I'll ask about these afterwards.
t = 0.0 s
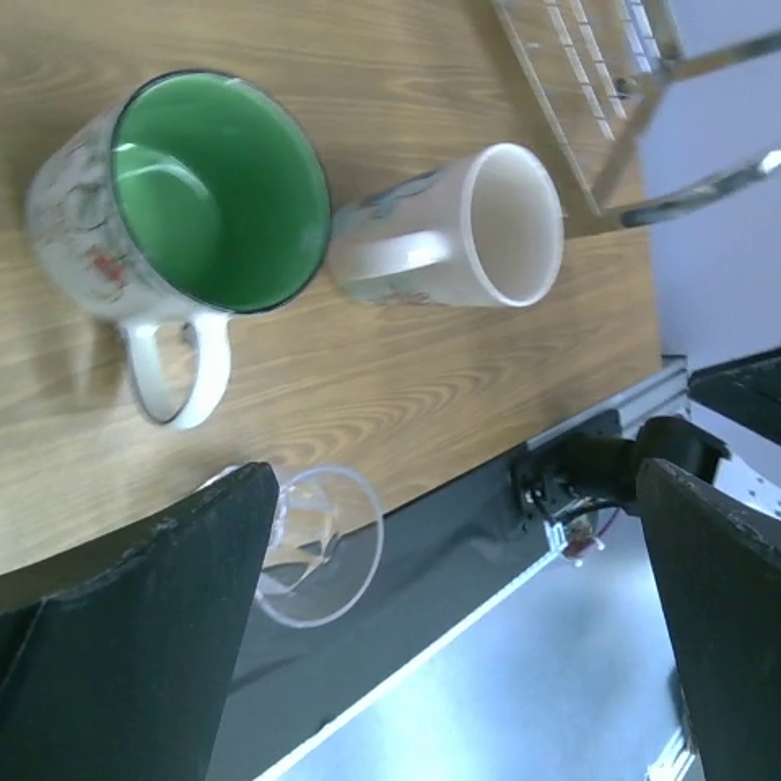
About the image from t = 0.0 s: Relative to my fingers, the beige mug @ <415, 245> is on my left.
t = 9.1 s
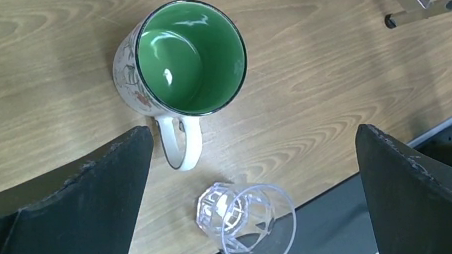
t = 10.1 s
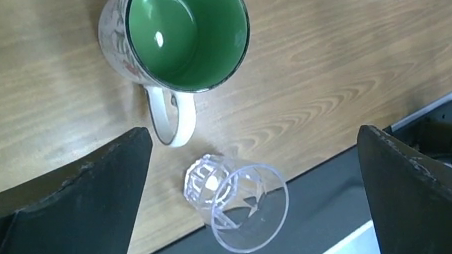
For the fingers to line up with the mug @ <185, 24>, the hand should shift 7 cm left.
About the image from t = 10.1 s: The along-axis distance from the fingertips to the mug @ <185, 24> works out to 22 cm.
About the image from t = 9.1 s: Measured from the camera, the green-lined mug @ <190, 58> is 43 cm away.
